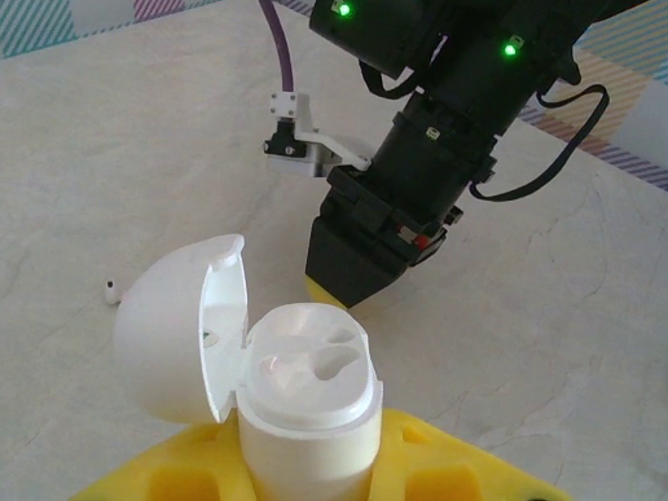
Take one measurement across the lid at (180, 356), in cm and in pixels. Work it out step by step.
Real span: about 2.5 cm
Opposite edges: (180, 249), (180, 421)
Span in the image = 421 - 249 = 172 px
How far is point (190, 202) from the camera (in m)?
0.41
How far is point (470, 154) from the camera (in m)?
0.28
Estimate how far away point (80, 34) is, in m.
0.60
